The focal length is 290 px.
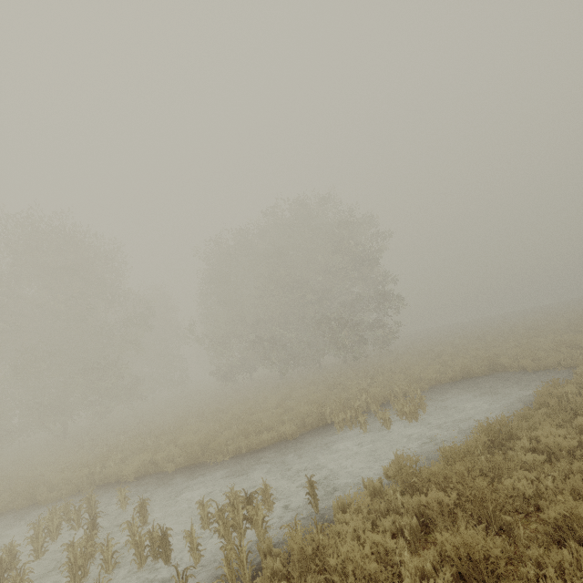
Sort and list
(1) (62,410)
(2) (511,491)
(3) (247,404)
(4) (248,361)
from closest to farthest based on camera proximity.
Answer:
(2) (511,491) < (3) (247,404) < (1) (62,410) < (4) (248,361)

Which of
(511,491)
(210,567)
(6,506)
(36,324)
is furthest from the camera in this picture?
(36,324)

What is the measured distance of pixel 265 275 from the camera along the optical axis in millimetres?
27953

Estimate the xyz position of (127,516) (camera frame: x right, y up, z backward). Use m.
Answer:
(-4.88, -6.69, -8.65)

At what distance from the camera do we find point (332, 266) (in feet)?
88.8

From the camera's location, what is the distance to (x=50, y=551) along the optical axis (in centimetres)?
779

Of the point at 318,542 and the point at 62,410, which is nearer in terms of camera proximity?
the point at 318,542

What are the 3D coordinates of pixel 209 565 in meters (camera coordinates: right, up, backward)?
(-1.62, -5.38, -5.73)

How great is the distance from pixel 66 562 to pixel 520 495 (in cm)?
878

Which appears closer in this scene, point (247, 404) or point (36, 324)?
point (247, 404)

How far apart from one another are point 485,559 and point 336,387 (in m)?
13.8

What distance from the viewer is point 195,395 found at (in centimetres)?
3306

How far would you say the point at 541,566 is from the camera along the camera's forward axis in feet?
12.8

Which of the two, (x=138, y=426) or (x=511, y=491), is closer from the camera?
(x=511, y=491)

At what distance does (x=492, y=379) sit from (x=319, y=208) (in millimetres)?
18992

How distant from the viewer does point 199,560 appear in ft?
18.7

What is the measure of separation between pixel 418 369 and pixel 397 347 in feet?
58.4

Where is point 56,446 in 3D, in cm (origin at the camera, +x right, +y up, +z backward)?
(-1633, -1081, -2030)

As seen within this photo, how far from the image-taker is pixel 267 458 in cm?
1042

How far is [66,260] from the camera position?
921 inches

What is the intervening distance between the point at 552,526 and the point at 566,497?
1.93 ft

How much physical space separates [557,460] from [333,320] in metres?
18.0

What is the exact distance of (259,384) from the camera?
94.4ft
